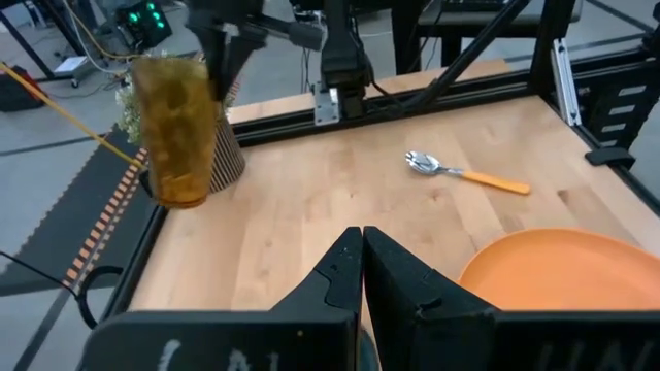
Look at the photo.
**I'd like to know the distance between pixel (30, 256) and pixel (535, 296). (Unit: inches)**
98.7 inches

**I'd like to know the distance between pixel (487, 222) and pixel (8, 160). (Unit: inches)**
152.1 inches

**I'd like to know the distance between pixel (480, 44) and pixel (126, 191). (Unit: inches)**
90.7 inches

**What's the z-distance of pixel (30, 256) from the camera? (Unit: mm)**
1904 millimeters

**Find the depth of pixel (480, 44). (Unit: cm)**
59.5 centimeters

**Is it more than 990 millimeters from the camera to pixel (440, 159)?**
No

